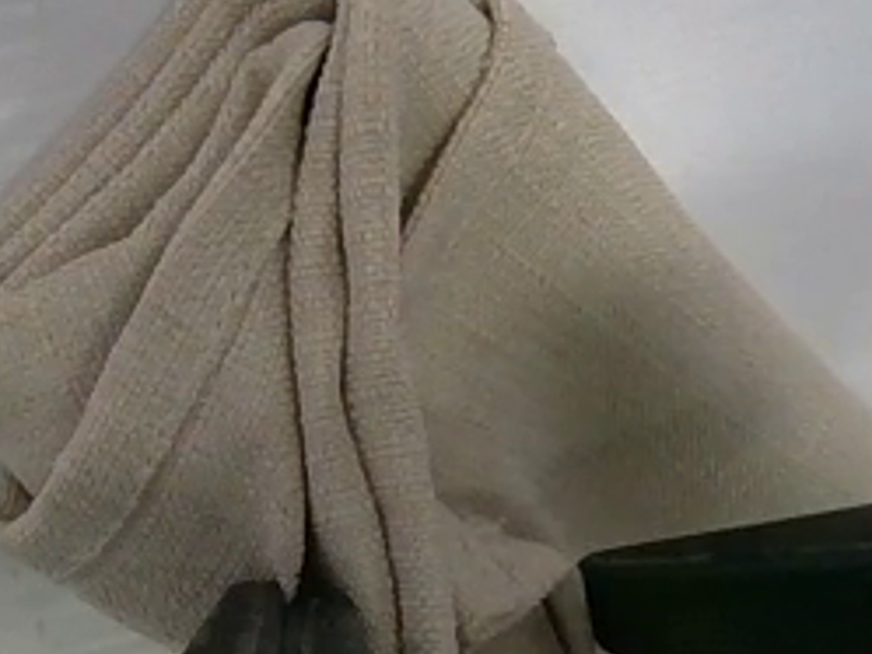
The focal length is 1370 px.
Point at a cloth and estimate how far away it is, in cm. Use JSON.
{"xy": [344, 295], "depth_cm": 14.0}
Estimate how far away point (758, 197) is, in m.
0.200
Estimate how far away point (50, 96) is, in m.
0.147
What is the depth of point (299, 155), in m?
0.140
